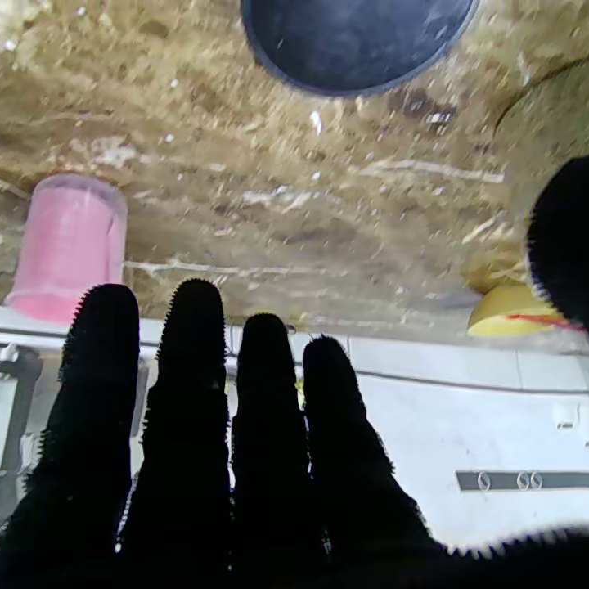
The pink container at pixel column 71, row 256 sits 0.25 metres from the camera.
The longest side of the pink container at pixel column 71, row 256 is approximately 0.09 metres.
